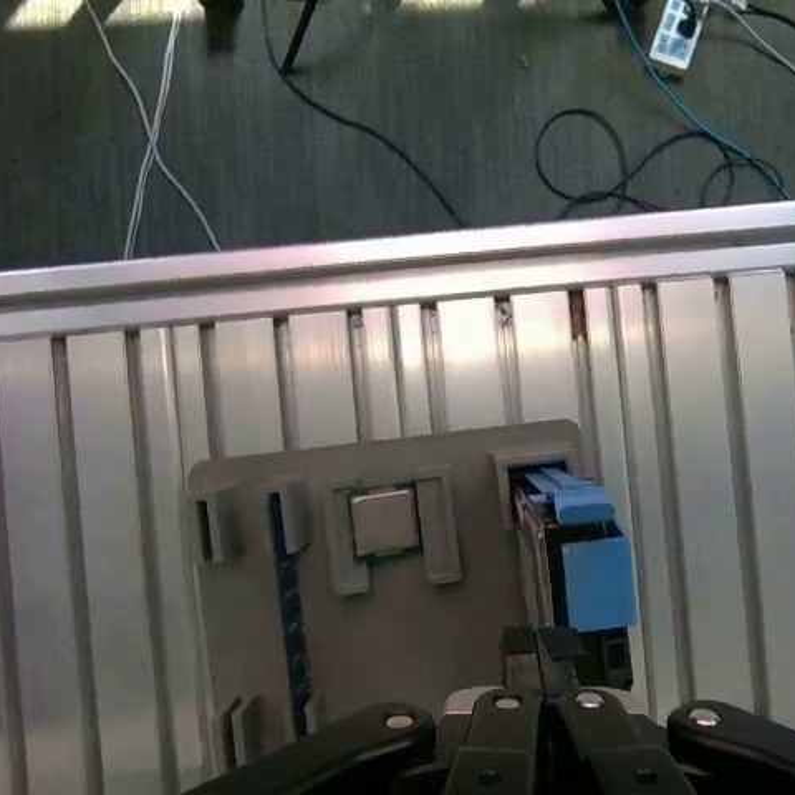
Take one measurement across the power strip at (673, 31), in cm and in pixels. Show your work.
True span ≈ 7.6 cm
Edge pixels: (658, 27), (698, 40)
Span in pixels = √((698 − 658)² + (40 − 27)²) = 42 px
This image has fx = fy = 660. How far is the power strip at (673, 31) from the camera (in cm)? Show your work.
Depth = focal length × true span ÷ span in pixels = 660 × 7.6 ÷ 42 = 119.4 cm
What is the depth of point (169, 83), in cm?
120.1
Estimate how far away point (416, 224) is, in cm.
120.0
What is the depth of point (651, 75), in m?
1.212
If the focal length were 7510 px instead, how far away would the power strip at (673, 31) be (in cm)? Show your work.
Depth = focal length × true span ÷ span in pixels = 7510 × 7.6 ÷ 42 = 1359.0 cm
